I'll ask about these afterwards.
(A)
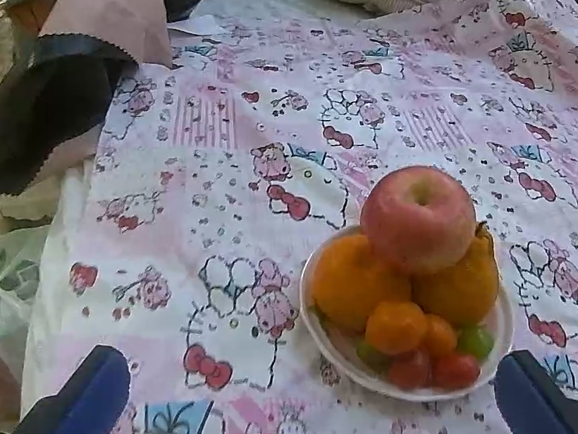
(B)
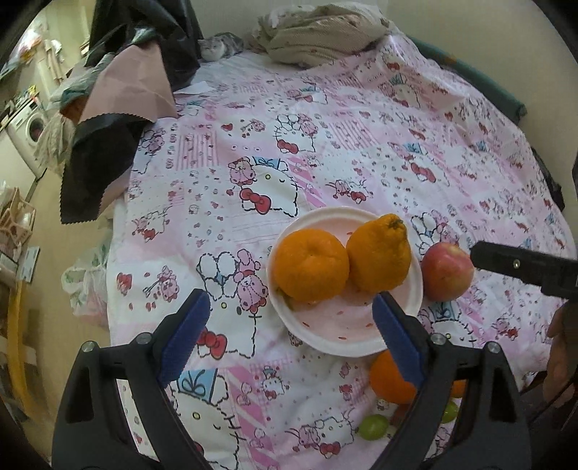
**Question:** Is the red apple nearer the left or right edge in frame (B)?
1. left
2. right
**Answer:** 2

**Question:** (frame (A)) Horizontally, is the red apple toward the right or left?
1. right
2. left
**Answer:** 1

